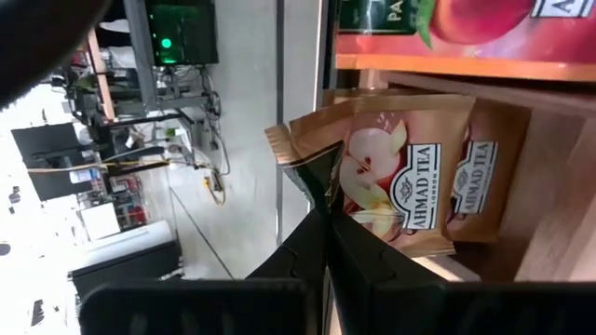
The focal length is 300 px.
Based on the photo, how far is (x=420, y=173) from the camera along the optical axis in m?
0.101

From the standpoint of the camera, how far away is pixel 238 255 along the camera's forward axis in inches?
120.49

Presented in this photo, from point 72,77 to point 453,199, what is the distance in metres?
2.912

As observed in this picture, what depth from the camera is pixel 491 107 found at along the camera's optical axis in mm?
103

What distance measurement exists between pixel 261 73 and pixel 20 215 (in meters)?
5.094

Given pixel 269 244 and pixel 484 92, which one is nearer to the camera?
pixel 484 92

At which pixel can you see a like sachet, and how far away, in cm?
(484,187), 11.7 cm

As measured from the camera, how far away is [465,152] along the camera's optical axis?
110 millimetres

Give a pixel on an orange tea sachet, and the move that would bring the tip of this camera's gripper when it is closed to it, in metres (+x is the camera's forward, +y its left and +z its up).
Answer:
(396, 177), offset (-0.008, -0.022, 0.017)

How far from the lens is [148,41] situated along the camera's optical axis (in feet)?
6.985

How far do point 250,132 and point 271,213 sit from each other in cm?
62.1

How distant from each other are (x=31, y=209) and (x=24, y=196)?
22.5 centimetres

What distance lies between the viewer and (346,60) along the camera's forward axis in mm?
102

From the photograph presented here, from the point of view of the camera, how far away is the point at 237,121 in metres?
2.356

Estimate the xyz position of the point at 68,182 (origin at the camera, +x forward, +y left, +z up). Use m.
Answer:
(2.622, 2.031, -0.107)

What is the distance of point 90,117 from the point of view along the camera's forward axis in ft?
8.314

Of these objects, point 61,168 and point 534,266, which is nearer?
point 534,266

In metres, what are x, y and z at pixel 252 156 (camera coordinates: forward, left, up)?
(2.291, 0.356, 0.105)
